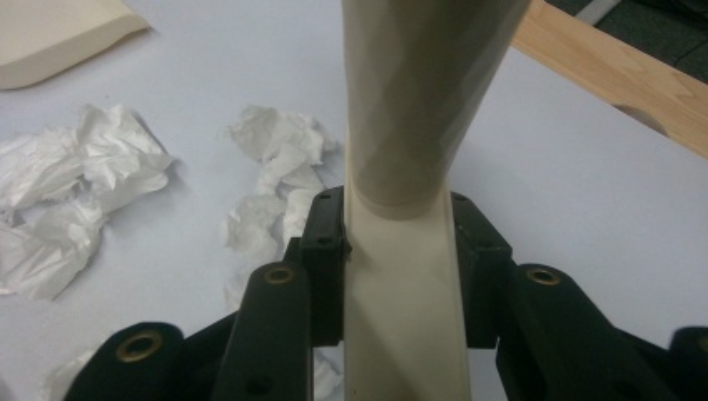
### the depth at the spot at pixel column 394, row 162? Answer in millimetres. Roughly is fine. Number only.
69

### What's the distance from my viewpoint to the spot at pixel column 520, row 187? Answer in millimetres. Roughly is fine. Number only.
195

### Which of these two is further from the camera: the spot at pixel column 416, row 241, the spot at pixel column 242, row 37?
spot at pixel column 242, row 37

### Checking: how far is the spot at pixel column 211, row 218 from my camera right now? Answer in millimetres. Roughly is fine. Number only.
178

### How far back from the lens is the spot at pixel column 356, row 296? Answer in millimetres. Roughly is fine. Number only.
80

